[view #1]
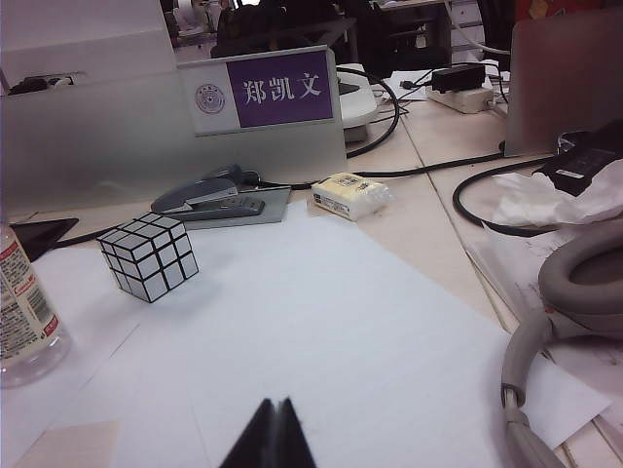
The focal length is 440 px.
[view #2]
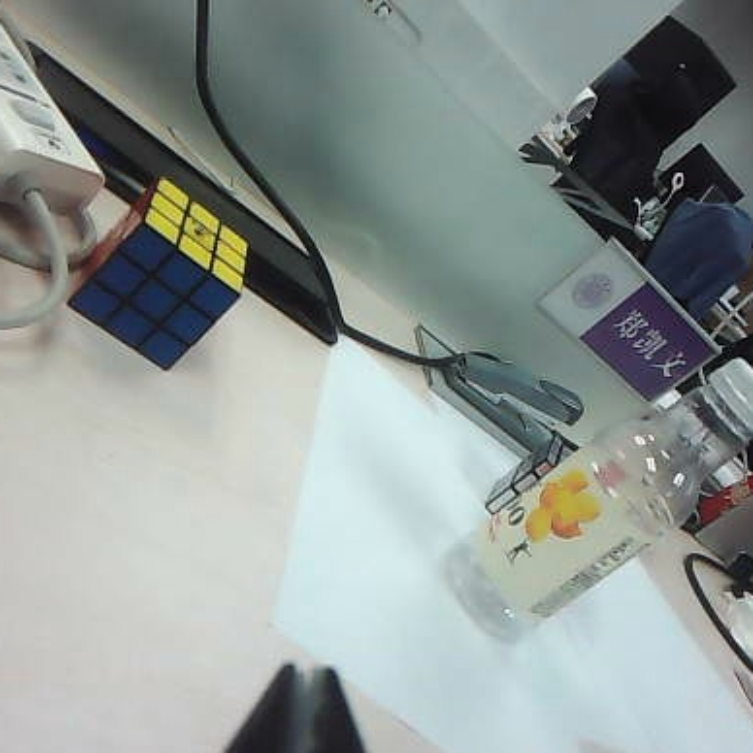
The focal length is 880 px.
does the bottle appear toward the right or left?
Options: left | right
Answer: right
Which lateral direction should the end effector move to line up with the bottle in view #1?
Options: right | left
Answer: left
